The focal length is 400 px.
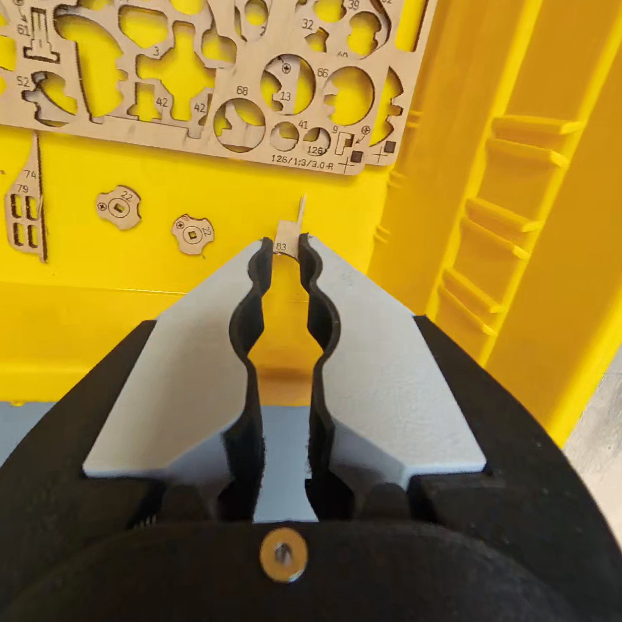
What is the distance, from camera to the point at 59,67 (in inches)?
4.56

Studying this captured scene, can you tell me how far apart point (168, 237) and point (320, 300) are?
0.085m

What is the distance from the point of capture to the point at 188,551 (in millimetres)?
53

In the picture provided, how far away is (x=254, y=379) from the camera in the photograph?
0.261ft

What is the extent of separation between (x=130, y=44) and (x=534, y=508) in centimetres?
15.6

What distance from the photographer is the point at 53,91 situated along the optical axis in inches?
4.88

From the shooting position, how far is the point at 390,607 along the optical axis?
5.0 centimetres

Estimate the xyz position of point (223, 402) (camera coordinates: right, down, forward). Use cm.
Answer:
(-1.7, 1.7, 7.6)

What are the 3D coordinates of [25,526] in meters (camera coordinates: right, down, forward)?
(-0.041, 0.030, 0.058)

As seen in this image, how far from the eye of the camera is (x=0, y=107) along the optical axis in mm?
119

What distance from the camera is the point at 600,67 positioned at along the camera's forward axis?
8.4 cm

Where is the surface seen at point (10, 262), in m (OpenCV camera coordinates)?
(-0.119, -0.020, 0.150)

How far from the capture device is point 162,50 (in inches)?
4.75

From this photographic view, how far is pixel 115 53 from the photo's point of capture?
0.122 metres

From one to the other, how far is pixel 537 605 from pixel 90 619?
0.167ft

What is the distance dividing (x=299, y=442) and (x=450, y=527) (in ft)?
0.586
